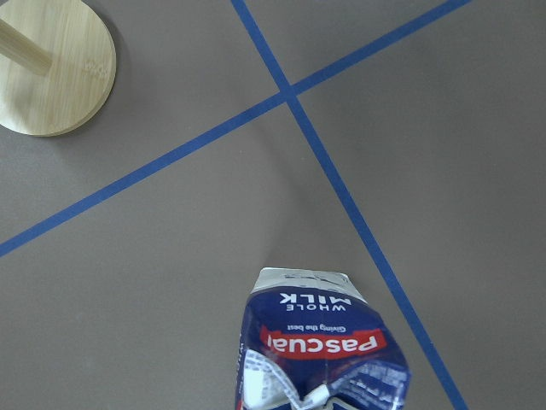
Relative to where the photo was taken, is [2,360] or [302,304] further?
[2,360]

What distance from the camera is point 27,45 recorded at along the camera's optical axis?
0.307m

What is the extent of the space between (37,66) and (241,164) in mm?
185

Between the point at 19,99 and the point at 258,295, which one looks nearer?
the point at 258,295

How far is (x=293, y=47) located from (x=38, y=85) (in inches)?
8.72

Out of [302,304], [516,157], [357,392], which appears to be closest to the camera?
[357,392]

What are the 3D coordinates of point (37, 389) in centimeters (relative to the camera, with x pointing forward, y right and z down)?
(34.1, -20.5, 15.7)

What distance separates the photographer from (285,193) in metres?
0.341

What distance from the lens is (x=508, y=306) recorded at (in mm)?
332

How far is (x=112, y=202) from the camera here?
0.346 metres

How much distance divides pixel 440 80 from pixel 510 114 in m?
0.066

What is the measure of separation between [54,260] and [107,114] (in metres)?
0.136

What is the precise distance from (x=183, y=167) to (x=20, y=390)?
0.786 ft

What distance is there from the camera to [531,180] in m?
0.335

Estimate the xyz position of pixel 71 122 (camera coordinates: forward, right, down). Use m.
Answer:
(0.336, -0.172, -0.072)

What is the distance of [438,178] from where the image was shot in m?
0.338

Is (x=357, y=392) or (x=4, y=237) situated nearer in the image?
(x=357, y=392)

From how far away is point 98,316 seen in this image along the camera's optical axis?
342mm

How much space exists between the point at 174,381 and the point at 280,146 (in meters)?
0.220

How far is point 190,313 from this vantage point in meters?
0.340

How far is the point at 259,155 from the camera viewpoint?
343mm

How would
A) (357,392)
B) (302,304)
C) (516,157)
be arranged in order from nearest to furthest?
(357,392), (302,304), (516,157)

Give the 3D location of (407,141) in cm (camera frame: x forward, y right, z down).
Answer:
(34.0, 11.5, -5.6)
